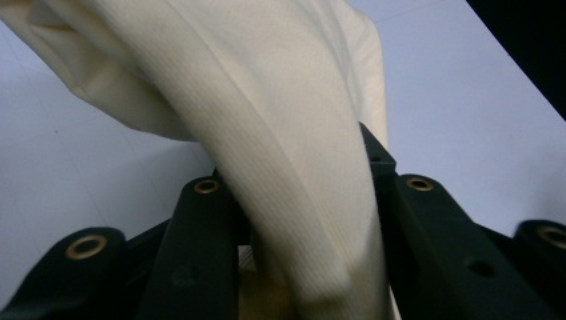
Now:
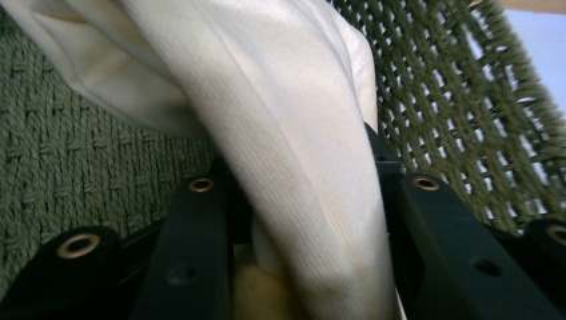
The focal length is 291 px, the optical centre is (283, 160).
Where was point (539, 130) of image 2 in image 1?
out of view
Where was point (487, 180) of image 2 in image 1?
out of view
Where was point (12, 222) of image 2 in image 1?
out of view
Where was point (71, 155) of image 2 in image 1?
out of view
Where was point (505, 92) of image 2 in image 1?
out of view
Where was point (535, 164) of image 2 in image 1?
out of view
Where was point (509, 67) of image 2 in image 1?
out of view
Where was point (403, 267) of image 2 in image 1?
on the gripper
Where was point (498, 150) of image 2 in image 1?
out of view
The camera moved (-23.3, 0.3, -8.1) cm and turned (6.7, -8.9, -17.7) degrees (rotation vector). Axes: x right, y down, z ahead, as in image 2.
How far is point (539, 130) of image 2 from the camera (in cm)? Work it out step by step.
Same point in image 1: out of view, so can't triangulate
Estimated depth: about 11.9 cm
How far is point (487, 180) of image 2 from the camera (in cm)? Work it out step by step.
Same point in image 1: out of view, so can't triangulate
Estimated depth: about 14.1 cm
